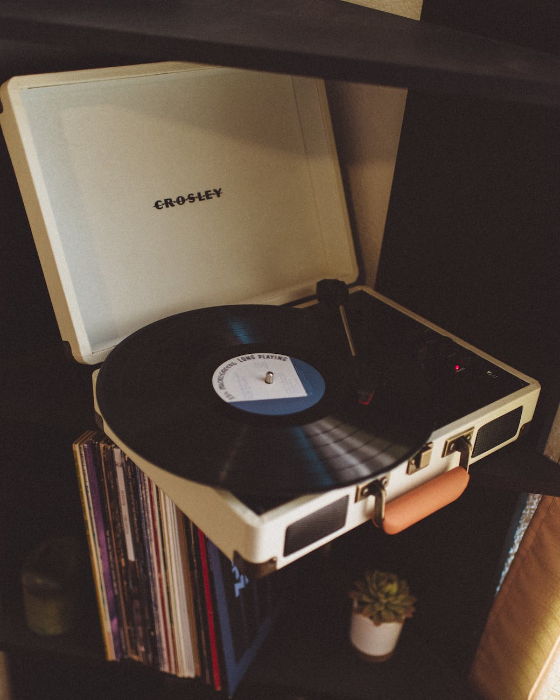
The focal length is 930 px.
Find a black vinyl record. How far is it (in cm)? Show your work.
Location: (258, 431)
Opposite edges: (98, 380), (432, 425)
Apparent size = sqrt((432 - 98)^2 + (425 - 380)^2) = 337 px
Real size: about 30.8 cm
Distance from the camera = focal length * real size / apparent size = 930 * 30.8 / 337 = 85.0 cm
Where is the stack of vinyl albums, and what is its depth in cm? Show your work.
Location: (163, 578)
Opposite edges: (74, 443), (237, 683)
Apparent size = sqrt((237 - 74)^2 + (683 - 443)^2) = 290 px
Real size: about 31.9 cm
Distance from the camera = focal length * real size / apparent size = 930 * 31.9 / 290 = 102.3 cm
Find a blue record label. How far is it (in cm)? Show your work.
Location: (268, 384)
Opposite edges: (212, 379), (324, 387)
Apparent size = sqrt((324 - 212)^2 + (387 - 379)^2) = 112 px
Real size: about 10.7 cm
Distance from the camera = focal length * real size / apparent size = 930 * 10.7 / 112 = 88.8 cm
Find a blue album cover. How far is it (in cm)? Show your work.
Location: (240, 613)
Opposite edges: (209, 540), (231, 694)
Apparent size = sqrt((231 - 209)^2 + (694 - 540)^2) = 156 px
Real size: about 17.4 cm
Distance from the camera = focal length * real size / apparent size = 930 * 17.4 / 156 = 103.7 cm
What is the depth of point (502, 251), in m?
0.96
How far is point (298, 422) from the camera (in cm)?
84.1
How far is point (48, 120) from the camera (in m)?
0.90
